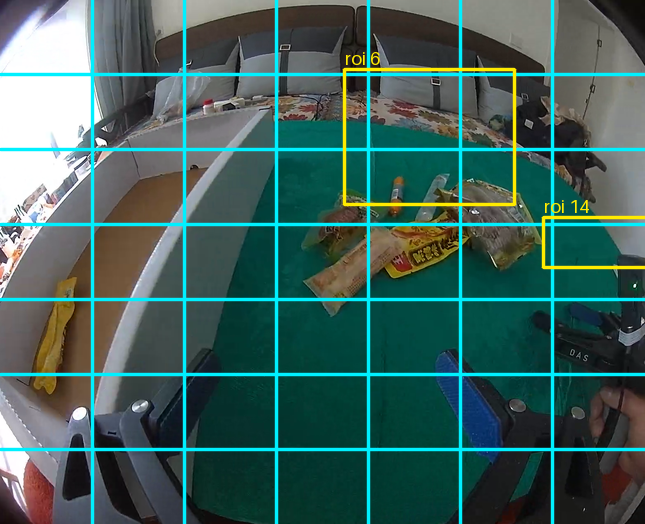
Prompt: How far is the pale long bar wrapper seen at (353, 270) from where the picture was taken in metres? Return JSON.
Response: {"estimate_m": 0.235}

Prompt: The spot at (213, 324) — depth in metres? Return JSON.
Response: {"estimate_m": 0.204}

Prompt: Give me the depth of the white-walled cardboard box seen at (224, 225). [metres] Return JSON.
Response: {"estimate_m": 0.224}

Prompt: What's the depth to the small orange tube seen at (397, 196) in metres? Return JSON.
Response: {"estimate_m": 0.324}

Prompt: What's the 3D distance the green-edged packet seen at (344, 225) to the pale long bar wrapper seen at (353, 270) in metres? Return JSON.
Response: {"estimate_m": 0.058}

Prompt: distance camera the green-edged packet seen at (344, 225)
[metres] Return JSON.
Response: {"estimate_m": 0.268}

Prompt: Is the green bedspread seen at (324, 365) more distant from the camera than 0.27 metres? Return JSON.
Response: {"estimate": false}

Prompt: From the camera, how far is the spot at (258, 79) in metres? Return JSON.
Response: {"estimate_m": 1.025}

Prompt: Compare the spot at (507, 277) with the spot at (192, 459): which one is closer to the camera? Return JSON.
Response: {"estimate": "spot at (192, 459)"}

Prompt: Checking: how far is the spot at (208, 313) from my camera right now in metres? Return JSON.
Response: {"estimate_m": 0.195}

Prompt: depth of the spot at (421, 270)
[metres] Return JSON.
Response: {"estimate_m": 0.257}

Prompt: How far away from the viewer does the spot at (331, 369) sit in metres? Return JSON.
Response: {"estimate_m": 0.190}

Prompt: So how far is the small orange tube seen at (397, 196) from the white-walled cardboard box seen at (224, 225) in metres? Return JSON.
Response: {"estimate_m": 0.222}

